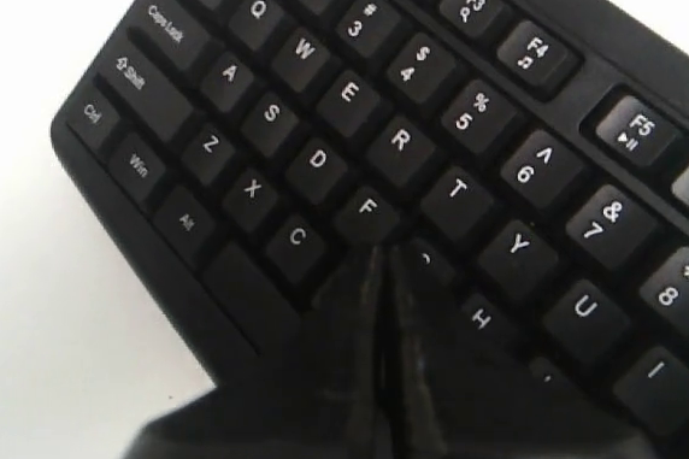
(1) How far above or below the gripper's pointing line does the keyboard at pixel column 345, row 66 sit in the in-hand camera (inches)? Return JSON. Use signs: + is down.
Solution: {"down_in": -1.6}
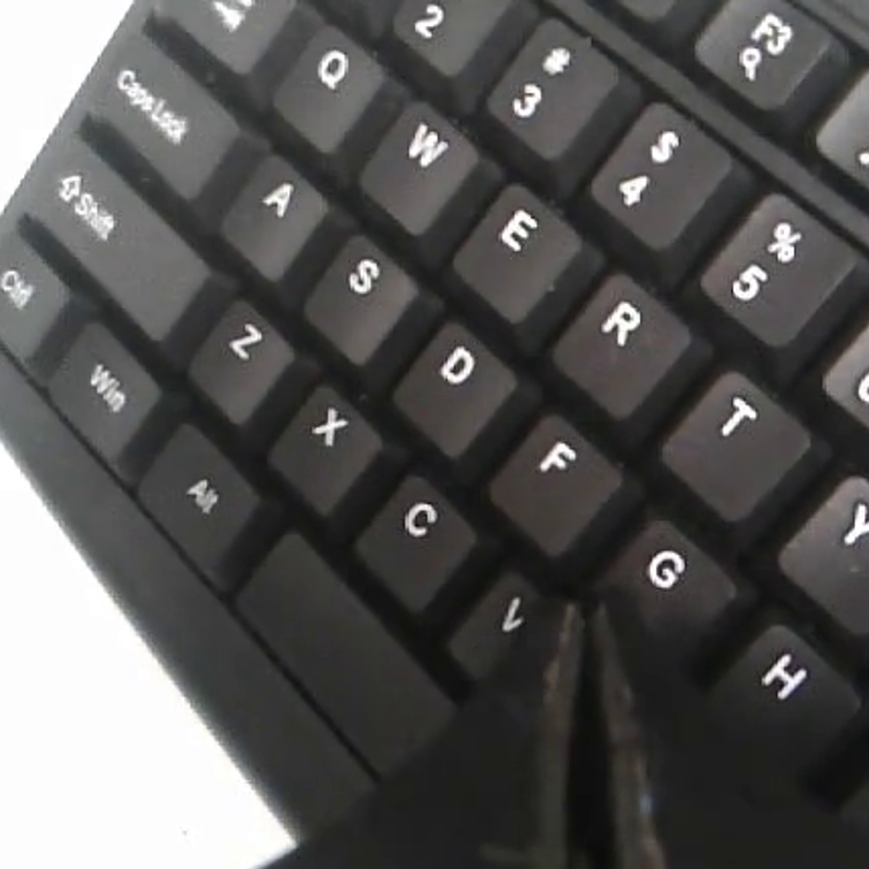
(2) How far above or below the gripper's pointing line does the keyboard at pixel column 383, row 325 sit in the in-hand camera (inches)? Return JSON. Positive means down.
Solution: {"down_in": -1.6}
